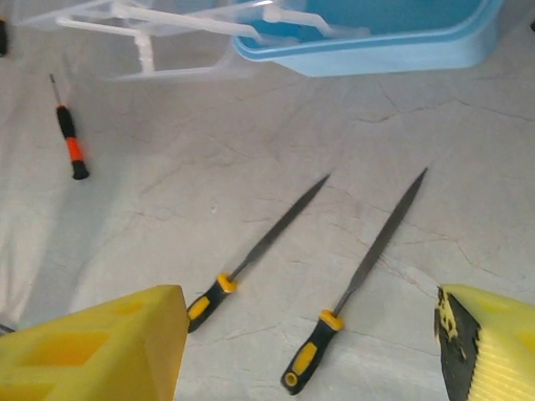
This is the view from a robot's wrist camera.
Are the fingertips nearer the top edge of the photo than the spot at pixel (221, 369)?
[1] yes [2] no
1
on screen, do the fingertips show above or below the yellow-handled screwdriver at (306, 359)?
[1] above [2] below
1
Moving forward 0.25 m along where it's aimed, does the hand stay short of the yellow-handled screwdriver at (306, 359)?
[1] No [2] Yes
1
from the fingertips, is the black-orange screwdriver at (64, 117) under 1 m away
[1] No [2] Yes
2
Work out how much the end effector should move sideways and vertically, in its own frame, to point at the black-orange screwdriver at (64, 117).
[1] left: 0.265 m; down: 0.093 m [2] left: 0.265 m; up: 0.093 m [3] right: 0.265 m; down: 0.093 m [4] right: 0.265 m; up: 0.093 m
1
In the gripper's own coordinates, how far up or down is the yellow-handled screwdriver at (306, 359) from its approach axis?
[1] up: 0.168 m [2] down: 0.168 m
2
